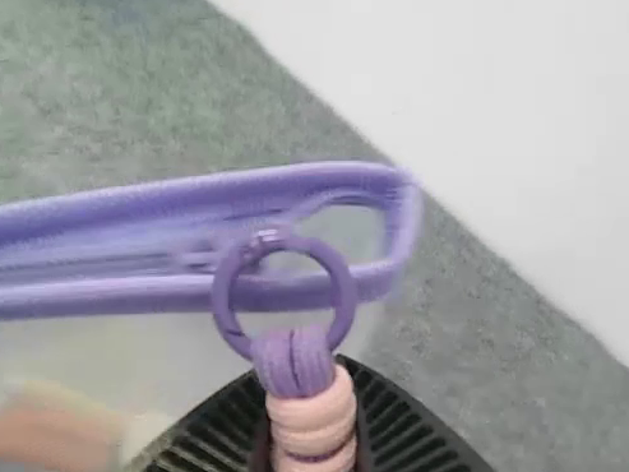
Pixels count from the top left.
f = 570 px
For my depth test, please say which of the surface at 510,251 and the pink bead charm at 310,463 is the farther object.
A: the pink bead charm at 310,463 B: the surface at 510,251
B: the surface at 510,251

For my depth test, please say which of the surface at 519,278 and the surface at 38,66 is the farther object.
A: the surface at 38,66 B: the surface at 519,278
B: the surface at 519,278

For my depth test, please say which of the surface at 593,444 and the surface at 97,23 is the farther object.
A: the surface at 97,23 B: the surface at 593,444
A: the surface at 97,23

